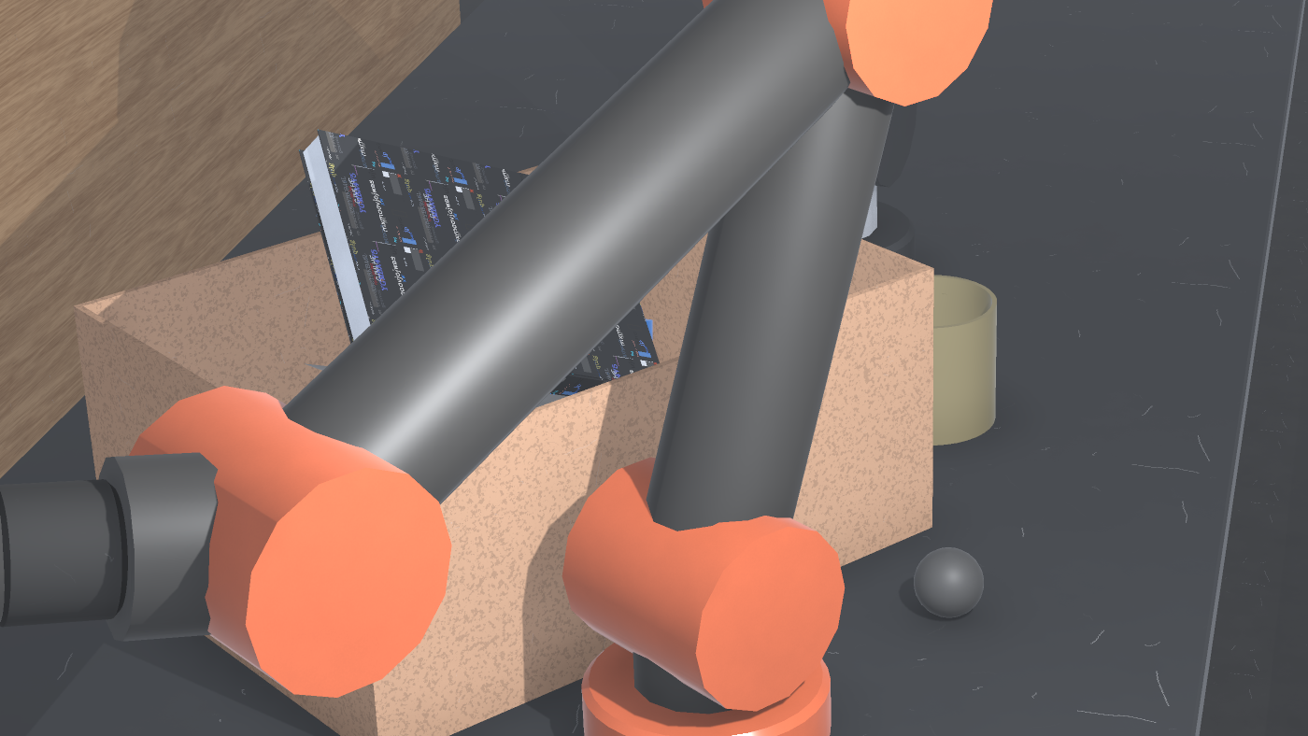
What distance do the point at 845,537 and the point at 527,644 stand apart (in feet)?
0.759

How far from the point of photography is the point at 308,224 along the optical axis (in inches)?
86.98

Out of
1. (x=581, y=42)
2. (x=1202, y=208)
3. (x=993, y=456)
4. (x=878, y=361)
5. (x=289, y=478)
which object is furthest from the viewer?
(x=581, y=42)

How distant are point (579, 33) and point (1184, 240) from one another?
2.396 ft

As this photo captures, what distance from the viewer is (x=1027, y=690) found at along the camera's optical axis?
5.034 ft

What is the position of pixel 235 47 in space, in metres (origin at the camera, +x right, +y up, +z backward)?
(-0.374, 0.287, -2.523)

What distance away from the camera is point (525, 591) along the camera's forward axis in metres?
1.517

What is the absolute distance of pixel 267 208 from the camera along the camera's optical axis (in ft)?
8.607

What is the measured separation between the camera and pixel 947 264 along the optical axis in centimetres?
208.7

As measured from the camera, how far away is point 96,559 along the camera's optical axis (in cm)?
113.3

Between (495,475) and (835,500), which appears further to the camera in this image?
(835,500)

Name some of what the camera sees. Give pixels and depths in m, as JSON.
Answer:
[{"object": "ball", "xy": [948, 582], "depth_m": 1.587}]

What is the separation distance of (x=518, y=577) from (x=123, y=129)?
0.927 meters

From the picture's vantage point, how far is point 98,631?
5.352 feet

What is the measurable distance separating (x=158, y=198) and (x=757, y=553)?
1.107m

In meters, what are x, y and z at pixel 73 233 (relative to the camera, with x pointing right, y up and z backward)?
(-0.459, 0.107, -2.230)

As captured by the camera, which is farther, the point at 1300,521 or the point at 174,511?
the point at 1300,521

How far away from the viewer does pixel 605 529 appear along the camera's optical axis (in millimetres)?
1458
